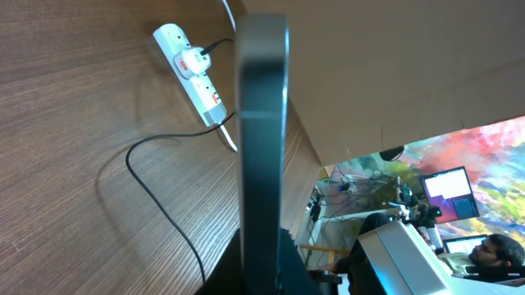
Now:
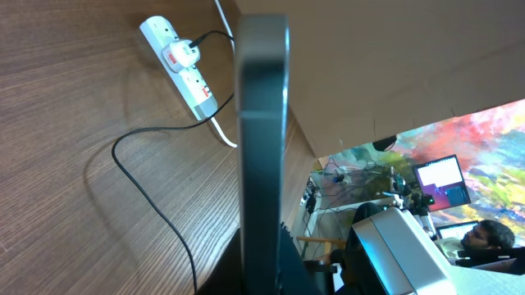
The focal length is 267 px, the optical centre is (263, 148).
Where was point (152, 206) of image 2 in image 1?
[161, 210]
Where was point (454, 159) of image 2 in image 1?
[462, 171]
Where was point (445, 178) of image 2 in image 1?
[453, 190]
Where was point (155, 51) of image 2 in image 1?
[167, 57]
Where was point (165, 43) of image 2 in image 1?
[177, 50]
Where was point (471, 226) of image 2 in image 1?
[479, 240]
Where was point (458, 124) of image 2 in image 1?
[468, 136]
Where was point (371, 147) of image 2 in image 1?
[377, 156]
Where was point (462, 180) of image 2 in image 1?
[470, 193]
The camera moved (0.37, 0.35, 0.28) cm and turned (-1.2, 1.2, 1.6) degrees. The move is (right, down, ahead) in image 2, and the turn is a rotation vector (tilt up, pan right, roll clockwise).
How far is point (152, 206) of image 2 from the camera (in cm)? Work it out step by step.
In image 1: (161, 210)
Lens distortion: small
Corrected for the turn = (161, 210) rotated by (1.2, -1.2, -1.6) degrees = (157, 208)
Shift in x = 157 - 152 = 5 px, too small to triangulate
Depth ≈ 40.5 cm
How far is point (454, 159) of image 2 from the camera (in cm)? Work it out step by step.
In image 1: (462, 171)
Lens distortion: small
Corrected for the turn = (462, 171) rotated by (1.2, -1.2, -1.6) degrees = (454, 160)
Shift in y = 160 - 159 = 1 px, too small to triangulate
Depth ≈ 213.7 cm
